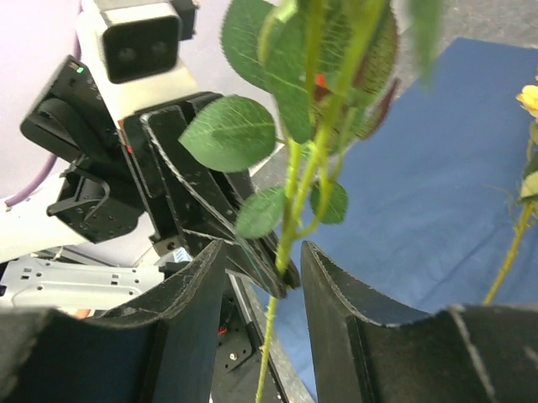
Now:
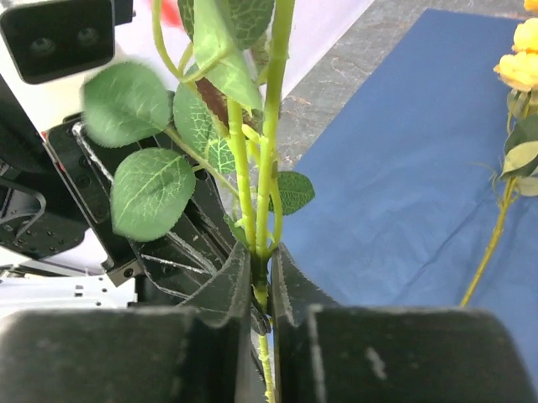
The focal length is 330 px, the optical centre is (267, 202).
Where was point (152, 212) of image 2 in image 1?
moved
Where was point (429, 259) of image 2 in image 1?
[443, 278]
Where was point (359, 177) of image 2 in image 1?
[381, 195]
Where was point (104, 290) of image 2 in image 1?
[136, 280]
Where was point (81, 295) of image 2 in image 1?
[117, 283]
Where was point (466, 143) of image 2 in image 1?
[487, 168]
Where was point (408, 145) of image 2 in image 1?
[430, 167]
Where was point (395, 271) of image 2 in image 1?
[410, 287]
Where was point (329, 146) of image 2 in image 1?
[354, 164]
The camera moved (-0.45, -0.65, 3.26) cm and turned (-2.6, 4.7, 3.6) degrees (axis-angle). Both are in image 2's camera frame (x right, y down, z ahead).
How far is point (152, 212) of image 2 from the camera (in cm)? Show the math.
Same point in image 1: it moved, so can't triangulate
Estimated depth ≈ 12.8 cm
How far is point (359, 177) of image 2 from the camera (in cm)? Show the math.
Same point in image 1: (381, 195)
Lens distortion: small
Corrected for the turn = (381, 195) rotated by (2.6, -4.7, -3.6) degrees = (351, 174)
Shift in x = 351 - 359 = -8 px, too small to triangulate
Estimated depth ≈ 49.0 cm
